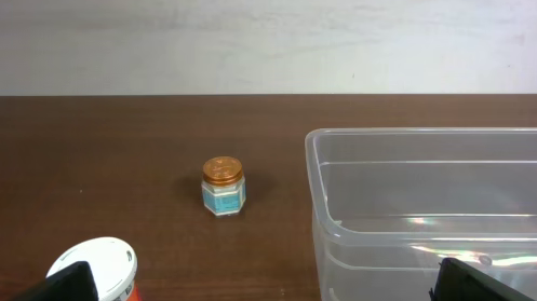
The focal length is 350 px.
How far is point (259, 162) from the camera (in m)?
0.44
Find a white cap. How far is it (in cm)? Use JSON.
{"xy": [106, 251], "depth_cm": 16.4}
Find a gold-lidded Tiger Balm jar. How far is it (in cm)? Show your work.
Location: (223, 188)
Endpoints: (221, 156), (225, 214)
Apparent span = sqrt((225 - 221)^2 + (214 - 156)^2) = 58 px
Real span ≈ 5.9 cm
Distance = focal length * real span / apparent span = 350 * 5.9 / 58 = 35.6 cm
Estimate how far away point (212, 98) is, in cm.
60.9
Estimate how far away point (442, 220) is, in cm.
34.8
